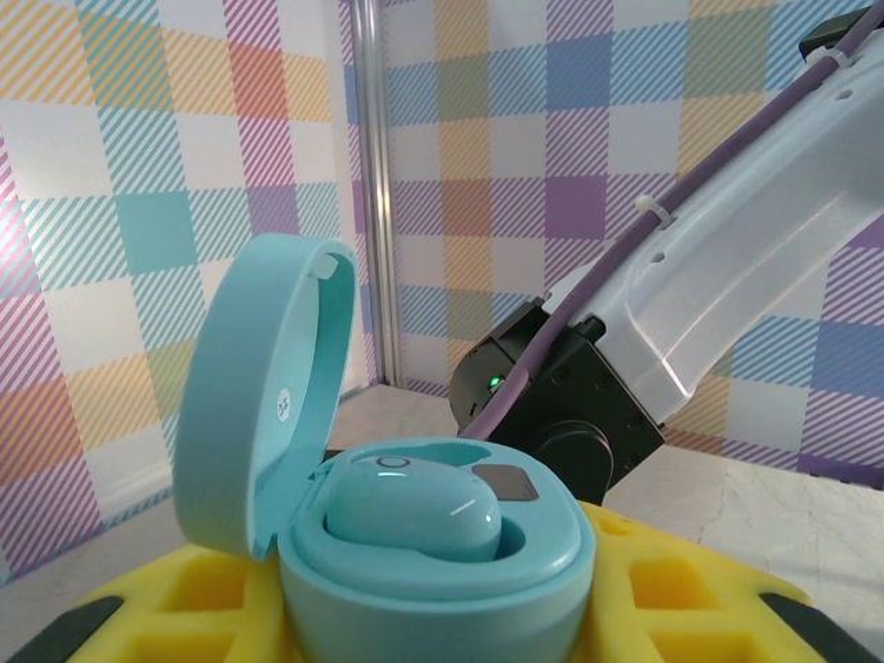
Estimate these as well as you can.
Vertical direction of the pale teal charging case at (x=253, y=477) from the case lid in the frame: down
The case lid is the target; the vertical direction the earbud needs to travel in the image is up.
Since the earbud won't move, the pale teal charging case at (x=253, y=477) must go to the right in the image to meet it.
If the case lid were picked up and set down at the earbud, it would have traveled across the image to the right.
